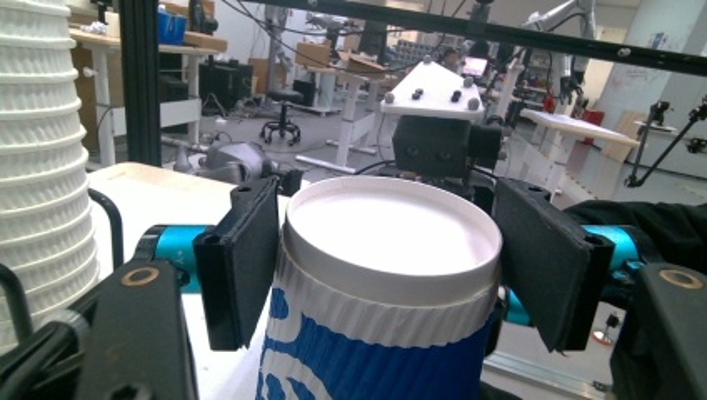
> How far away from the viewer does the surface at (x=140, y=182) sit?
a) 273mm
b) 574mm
b) 574mm
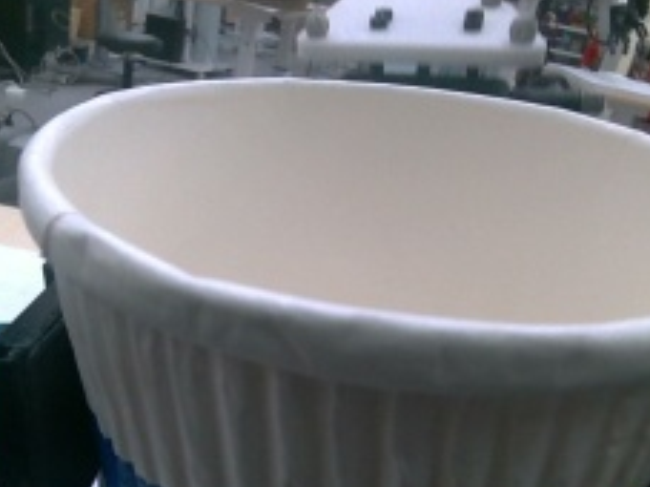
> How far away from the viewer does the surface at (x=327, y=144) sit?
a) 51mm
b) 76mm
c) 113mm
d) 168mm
c) 113mm
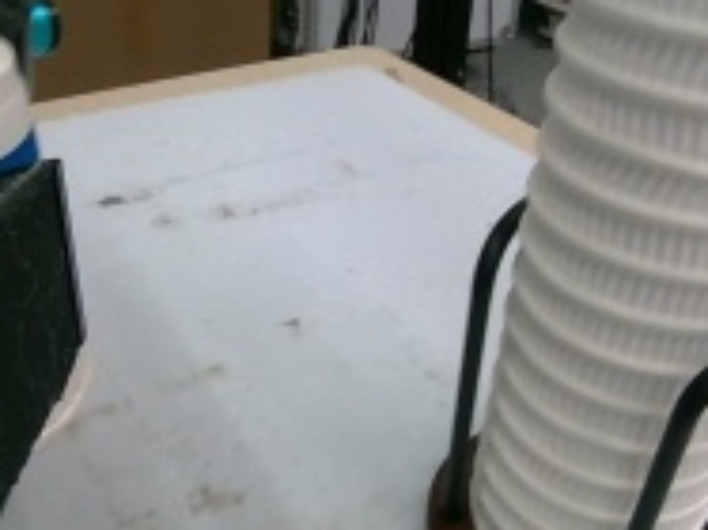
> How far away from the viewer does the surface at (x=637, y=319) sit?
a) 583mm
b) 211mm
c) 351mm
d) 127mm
b) 211mm
